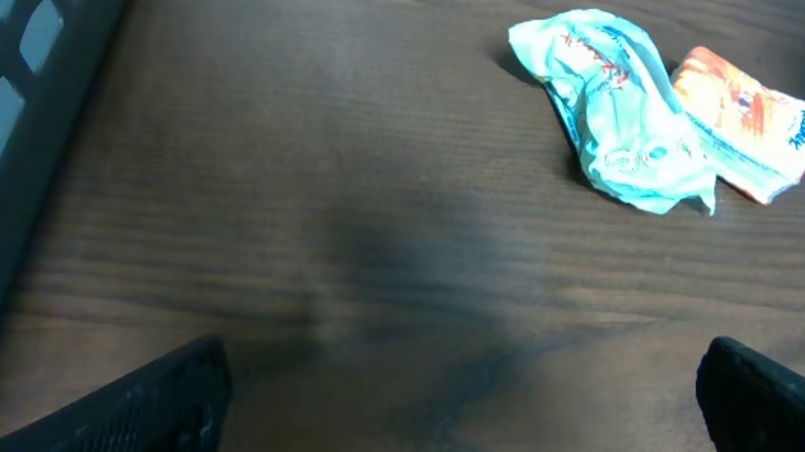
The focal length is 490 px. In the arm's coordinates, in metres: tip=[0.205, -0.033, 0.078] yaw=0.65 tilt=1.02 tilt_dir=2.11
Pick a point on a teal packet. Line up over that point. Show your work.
Teal packet: at (584, 49)
Where the gripper would land: (407, 420)
Gap right in the picture ~ 0.068 m
Gap up in the picture ~ 0.154 m
Picture right, in the arm's axes = (cos(yaw), sin(yaw)) = (cos(0.65), sin(0.65)) = (0.796, 0.605)
Picture up, in the arm's axes = (-sin(yaw), cos(yaw)) = (-0.605, 0.796)
Move = gap right * picture right + gap up * picture up = 0.068 * (0.796, 0.605) + 0.154 * (-0.605, 0.796) = (-0.039, 0.164) m
New position = tip + move = (0.205, -0.033) + (-0.039, 0.164) = (0.166, 0.131) m
Distance to move = sqrt((-0.039)**2 + 0.164**2) = 0.169 m
Lined up before moving (within 0.02 m)? 0.169 >= 0.02, so no
